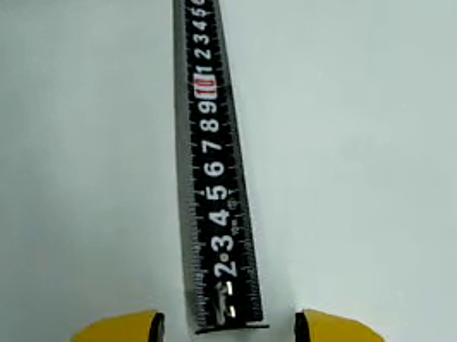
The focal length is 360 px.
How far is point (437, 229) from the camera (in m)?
0.148
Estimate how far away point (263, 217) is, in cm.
14.9
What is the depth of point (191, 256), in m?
0.141
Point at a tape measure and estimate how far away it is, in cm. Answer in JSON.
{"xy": [219, 250], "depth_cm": 12.9}
